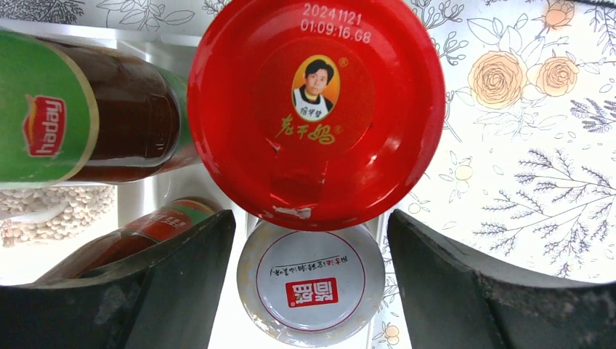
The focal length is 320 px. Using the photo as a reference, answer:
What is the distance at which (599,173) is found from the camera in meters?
0.22

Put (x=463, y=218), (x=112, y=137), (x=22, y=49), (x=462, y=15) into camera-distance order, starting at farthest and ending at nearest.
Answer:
1. (x=463, y=218)
2. (x=462, y=15)
3. (x=112, y=137)
4. (x=22, y=49)

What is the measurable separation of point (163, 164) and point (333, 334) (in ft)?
0.33

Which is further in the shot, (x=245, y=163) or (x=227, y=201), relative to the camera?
(x=227, y=201)

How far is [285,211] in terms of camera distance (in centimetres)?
8.1

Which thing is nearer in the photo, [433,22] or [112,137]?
[112,137]

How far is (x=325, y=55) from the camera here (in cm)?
7.4

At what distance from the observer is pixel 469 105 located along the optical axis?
0.21 meters

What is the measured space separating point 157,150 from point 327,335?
102 millimetres

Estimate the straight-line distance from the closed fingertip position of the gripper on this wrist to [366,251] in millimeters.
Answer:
34

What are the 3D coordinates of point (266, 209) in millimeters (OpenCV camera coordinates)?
(-12, 8, 82)

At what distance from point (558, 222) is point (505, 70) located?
117mm

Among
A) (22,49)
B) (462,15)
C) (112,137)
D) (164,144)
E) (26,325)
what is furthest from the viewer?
(462,15)

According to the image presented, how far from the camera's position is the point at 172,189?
0.724 feet

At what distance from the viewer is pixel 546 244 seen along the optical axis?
0.746 ft

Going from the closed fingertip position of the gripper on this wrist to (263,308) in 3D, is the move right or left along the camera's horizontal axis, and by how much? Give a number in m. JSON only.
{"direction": "left", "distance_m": 0.019}

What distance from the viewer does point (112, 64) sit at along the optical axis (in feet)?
0.33

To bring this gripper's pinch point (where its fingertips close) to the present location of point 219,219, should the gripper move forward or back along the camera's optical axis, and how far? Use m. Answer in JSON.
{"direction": "back", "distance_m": 0.020}

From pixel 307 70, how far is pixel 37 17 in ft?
0.78

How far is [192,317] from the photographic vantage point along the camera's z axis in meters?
0.10

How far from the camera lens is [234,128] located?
0.08 metres

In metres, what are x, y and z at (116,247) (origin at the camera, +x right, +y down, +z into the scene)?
(-0.080, 0.029, 0.128)

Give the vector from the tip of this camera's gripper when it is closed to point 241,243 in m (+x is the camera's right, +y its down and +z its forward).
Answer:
(-0.049, 0.028, 0.076)

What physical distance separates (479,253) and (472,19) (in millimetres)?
179

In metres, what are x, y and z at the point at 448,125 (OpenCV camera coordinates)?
(0.095, -0.036, 0.215)

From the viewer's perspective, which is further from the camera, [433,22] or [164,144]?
[433,22]
